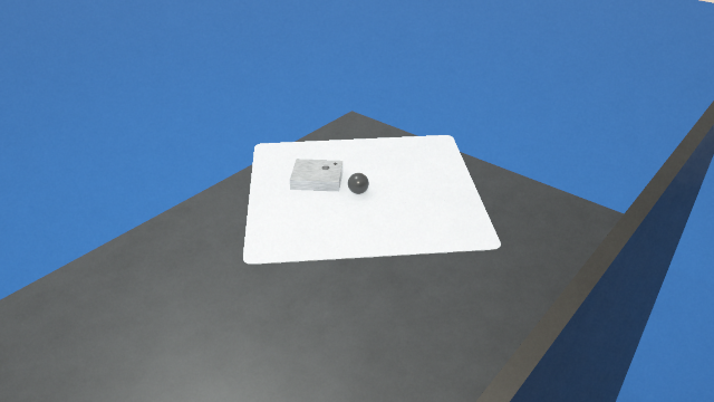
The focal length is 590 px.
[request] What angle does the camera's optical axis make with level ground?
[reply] 35°
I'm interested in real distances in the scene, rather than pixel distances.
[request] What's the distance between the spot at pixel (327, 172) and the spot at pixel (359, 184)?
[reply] 0.09 m
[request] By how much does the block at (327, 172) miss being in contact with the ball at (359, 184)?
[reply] 0.02 m
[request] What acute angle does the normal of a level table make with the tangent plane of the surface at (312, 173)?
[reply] 90°
